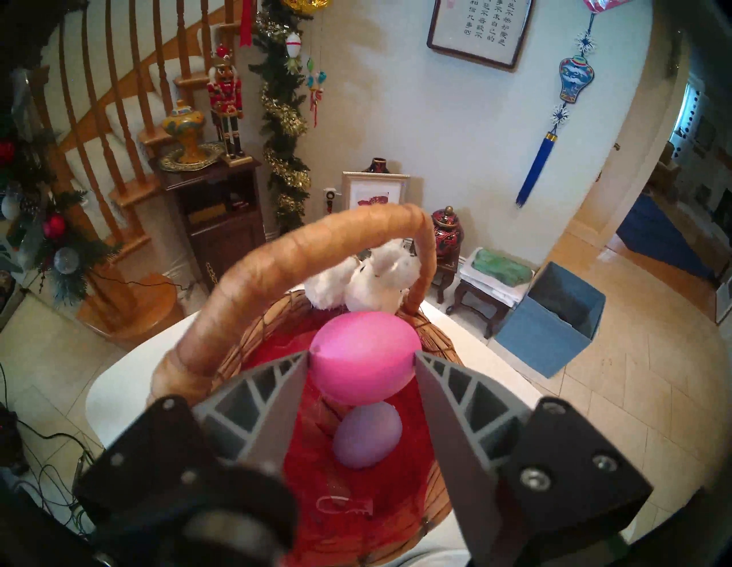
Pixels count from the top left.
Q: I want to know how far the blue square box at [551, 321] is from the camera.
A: 1.080 meters.
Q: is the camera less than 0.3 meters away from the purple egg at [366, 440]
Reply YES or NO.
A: YES.
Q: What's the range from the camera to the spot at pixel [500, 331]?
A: 1.278 meters.
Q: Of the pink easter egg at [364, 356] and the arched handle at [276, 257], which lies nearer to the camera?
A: The arched handle.
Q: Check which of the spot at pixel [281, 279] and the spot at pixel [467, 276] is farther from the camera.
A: The spot at pixel [467, 276].
